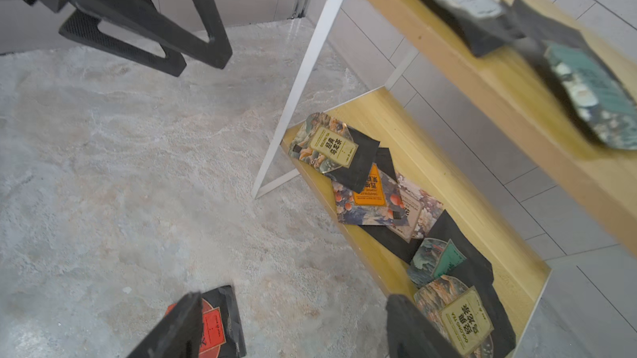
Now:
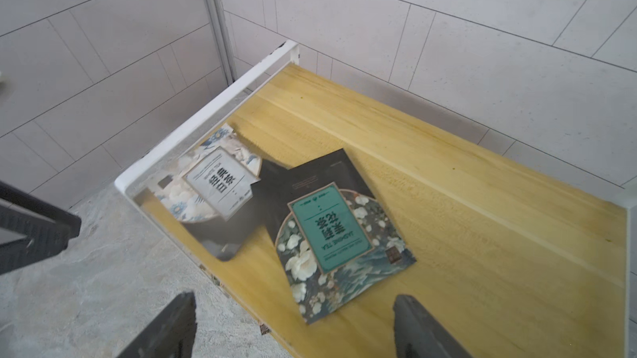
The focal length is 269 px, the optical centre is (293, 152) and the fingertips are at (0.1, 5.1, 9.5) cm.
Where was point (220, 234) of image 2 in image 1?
[471, 26]
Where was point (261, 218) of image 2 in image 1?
[509, 40]
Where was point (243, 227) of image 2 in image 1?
[493, 36]
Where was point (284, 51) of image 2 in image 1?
out of view
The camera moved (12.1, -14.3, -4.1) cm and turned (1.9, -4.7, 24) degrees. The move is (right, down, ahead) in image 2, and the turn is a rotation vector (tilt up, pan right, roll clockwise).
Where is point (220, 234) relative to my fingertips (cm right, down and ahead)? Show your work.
Same point in image 1: (471, 26)
Lens distortion: small
Without the rotation = (471, 26) rotated by (-1.9, 4.7, -24) degrees = (431, -37)
Disparity in y = -37 - 234 = -271 px
Pixels from centre = -37 - 152 = -189 px
Depth = (focal length * move down - pixels from centre * move ahead) / disparity = (269 * (-14.3) - (-189) * (-4.1)) / (-271) = (-3846.7 - 774.9) / (-271) = -4621.6 / (-271) = 17.1 cm
Right of the camera: about -4.6 cm
Down from the camera: about 4.8 cm
From the fingertips = (right, down, depth) - fingertips = (-4.6, 4.8, 17.1) - (0.1, 5.1, 9.5) = (-4.7, -0.3, 7.6) cm
Would closing now pinch that exact spot? no
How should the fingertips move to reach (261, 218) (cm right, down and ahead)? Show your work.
Same point in image 1: (509, 40)
Lens distortion: small
Without the rotation = (509, 40) rotated by (-1.9, 4.7, -24) degrees = (475, -42)
Disparity in y = -42 - 218 = -260 px
Pixels from centre = -42 - 152 = -194 px
Depth = (focal length * move down - pixels from centre * move ahead) / disparity = (269 * (-14.3) - (-194) * (-4.1)) / (-260) = (-3846.7 - 795.4) / (-260) = -4642.1 / (-260) = 17.9 cm
Right of the camera: about -2.1 cm
Down from the camera: about 4.1 cm
From the fingertips = (right, down, depth) - fingertips = (-2.1, 4.1, 17.9) - (0.1, 5.1, 9.5) = (-2.2, -1.0, 8.4) cm
Would closing now pinch that exact spot? no
